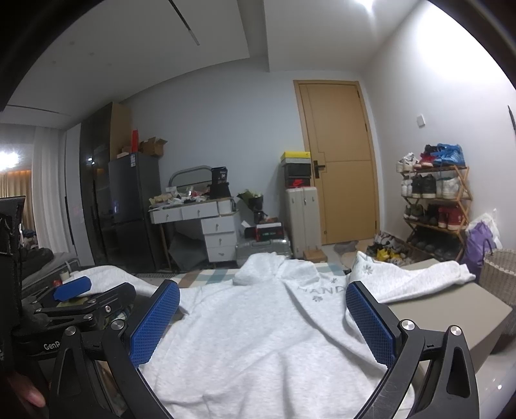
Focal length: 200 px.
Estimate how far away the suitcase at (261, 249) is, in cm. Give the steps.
Real size ~ 46.1 cm
Endpoints: (236, 254), (290, 244)
Size in pixels = sqrt((290 - 236)**2 + (254 - 244)**2) = 55 px
Depth = focal length * real size / size in pixels = 200 * 46.1 / 55 = 167.6 cm
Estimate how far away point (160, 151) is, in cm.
210.5
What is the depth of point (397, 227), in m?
1.860
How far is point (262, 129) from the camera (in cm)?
205.0
